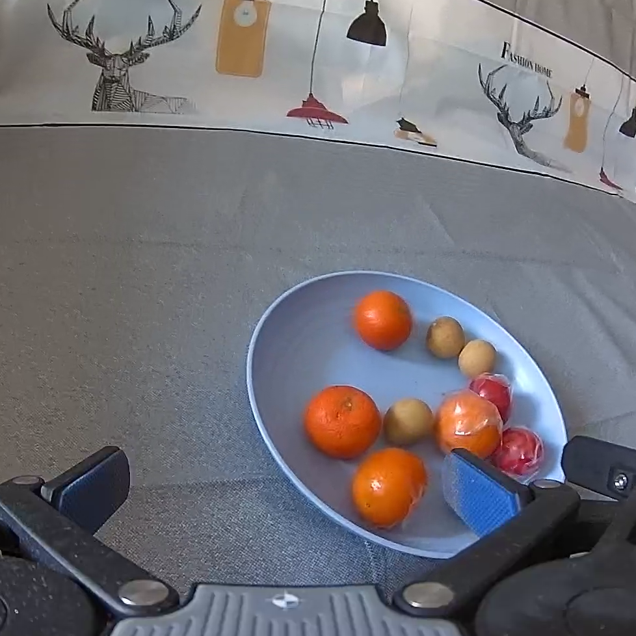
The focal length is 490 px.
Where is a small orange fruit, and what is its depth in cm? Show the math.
Location: (343, 419)
Edge pixels: (316, 446), (368, 395)
Size in the image = √((368 − 316)² + (446 − 395)²) = 73 px
True size ≈ 3.6 cm
Depth = focal length × true size ÷ size in the image = 490 × 3.6 ÷ 73 = 24.2 cm
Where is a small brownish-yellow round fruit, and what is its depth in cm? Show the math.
Location: (445, 337)
Edge pixels: (445, 316), (445, 358)
Size in the image = 358 − 316 = 42 px
True size ≈ 2.8 cm
Depth = focal length × true size ÷ size in the image = 490 × 2.8 ÷ 42 = 32.7 cm
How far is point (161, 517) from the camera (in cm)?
20.4
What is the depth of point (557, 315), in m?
0.394
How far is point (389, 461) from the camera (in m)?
0.211
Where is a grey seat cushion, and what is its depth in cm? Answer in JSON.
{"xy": [47, 296], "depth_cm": 27.7}
